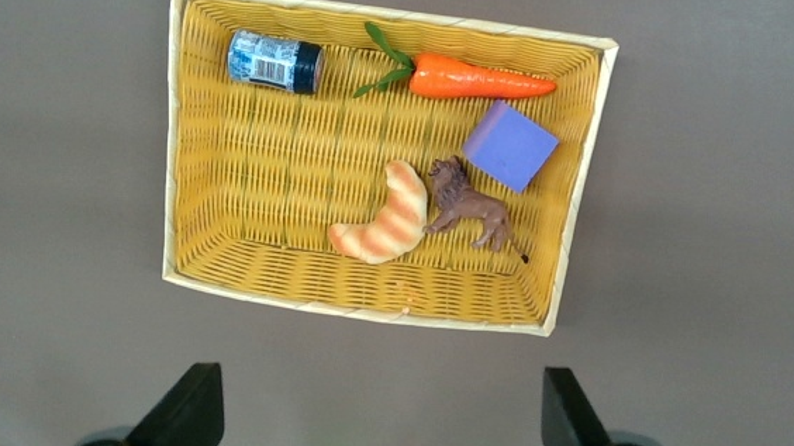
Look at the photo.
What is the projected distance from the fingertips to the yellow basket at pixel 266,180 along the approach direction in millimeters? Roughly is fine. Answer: It's 404 mm.
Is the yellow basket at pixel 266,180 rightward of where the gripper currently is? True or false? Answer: false
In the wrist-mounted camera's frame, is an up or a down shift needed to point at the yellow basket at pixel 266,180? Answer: Up, in the camera frame.
